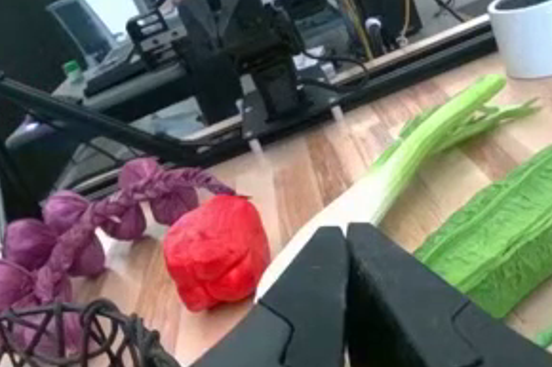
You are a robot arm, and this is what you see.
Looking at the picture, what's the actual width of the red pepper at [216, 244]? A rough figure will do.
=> 3 in.
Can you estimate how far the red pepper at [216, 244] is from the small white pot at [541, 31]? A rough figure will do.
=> 16 in.
